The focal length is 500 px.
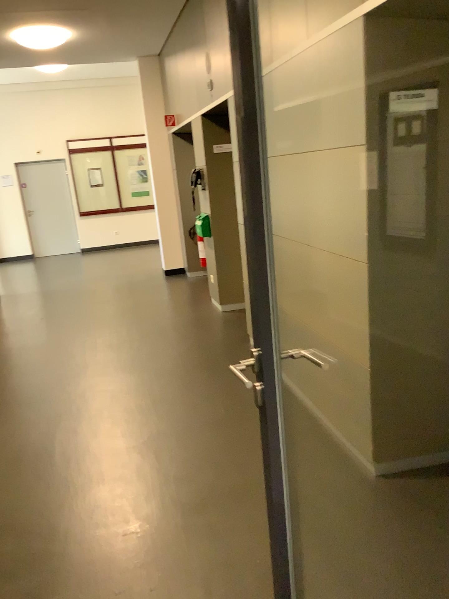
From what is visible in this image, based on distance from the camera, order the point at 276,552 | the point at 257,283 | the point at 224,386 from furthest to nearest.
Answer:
1. the point at 224,386
2. the point at 276,552
3. the point at 257,283

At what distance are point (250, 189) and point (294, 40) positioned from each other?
5.40ft

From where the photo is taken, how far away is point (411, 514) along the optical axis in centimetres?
221

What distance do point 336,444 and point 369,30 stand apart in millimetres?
2048

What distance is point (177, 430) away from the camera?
122 inches

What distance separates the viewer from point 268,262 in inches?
50.2

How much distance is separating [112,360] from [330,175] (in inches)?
107

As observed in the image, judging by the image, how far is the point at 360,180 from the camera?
2.18 metres

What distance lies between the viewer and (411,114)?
2.11 meters

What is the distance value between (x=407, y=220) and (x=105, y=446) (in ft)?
6.94

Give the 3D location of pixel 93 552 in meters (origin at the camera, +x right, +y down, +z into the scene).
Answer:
(-0.56, 1.12, 2.15)

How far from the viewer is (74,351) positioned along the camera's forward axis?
15.3 feet

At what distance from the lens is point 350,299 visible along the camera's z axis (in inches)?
99.3

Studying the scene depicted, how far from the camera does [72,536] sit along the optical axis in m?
2.26

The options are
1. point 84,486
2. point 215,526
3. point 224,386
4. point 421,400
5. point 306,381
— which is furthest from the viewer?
point 224,386

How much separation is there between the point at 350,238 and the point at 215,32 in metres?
2.67

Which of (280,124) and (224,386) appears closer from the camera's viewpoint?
(280,124)

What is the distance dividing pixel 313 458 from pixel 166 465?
81 centimetres

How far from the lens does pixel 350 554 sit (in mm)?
2020

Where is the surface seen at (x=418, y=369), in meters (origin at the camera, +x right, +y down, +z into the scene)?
(0.94, 0.37, 2.40)

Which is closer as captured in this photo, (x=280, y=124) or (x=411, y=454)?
(x=411, y=454)

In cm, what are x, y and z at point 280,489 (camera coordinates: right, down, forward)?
(17, 57, 144)

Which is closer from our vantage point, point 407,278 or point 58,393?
point 407,278
